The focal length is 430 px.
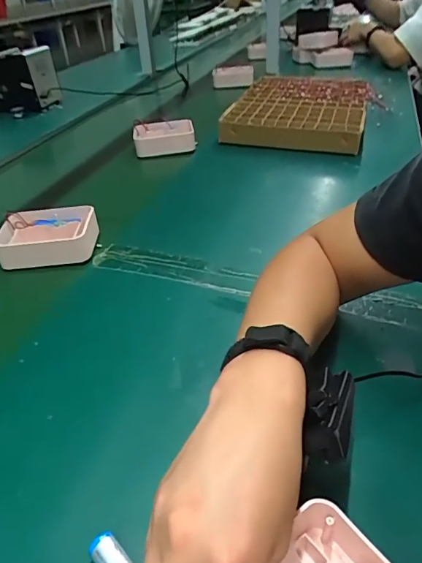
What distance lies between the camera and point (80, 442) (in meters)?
0.379

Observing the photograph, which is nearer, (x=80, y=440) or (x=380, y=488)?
(x=380, y=488)

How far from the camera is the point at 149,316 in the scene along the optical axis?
0.484 metres

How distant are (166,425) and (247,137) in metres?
0.648

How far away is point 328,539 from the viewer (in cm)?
29.2

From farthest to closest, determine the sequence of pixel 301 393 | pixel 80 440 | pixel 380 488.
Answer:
pixel 80 440
pixel 380 488
pixel 301 393

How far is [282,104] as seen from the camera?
97.6cm

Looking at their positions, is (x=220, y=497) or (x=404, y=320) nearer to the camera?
(x=220, y=497)

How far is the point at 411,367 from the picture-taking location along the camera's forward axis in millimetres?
421

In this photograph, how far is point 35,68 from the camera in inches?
44.39

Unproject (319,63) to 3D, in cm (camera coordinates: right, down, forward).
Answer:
(34.6, -69.5, 137.0)

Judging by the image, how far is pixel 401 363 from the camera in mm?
425

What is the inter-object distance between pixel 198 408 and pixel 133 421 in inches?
2.43

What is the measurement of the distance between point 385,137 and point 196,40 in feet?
4.158

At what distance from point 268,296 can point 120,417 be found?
179 mm

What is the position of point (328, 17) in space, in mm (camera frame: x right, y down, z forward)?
(435, -972, 1585)

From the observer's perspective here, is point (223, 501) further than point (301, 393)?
No

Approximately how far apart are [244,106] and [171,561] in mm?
935

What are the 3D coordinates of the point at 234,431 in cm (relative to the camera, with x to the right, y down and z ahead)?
(1.3, 8.4, 24.1)

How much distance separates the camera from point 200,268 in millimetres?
555

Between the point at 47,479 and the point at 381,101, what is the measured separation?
991mm

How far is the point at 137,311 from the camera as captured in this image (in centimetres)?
49.1

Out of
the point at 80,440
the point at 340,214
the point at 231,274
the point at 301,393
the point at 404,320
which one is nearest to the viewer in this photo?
the point at 301,393
